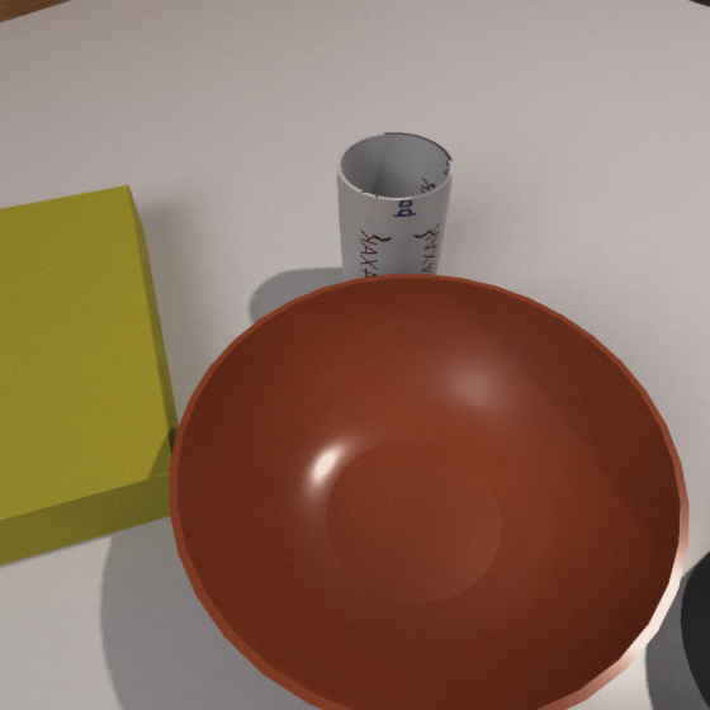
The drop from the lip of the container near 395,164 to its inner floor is 85 millimetres.
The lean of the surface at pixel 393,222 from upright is 0°.
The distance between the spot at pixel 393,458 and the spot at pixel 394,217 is 114 millimetres.
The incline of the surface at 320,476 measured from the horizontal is 12°.
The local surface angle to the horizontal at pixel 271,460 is 45°.
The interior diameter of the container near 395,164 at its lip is 53 millimetres.
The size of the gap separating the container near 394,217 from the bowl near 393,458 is 18 millimetres.
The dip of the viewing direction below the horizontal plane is 51°.
